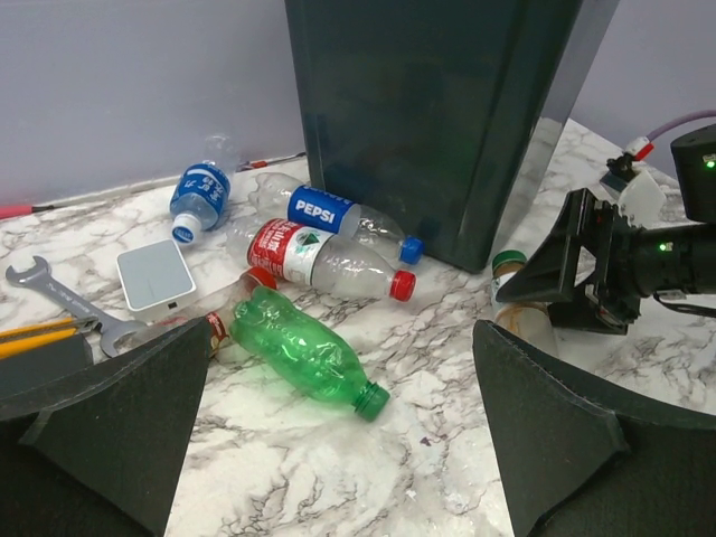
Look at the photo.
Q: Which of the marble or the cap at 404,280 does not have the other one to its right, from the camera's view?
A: The cap.
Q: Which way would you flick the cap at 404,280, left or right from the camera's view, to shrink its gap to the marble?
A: Left.
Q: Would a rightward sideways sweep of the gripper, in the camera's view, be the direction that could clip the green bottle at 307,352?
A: No.
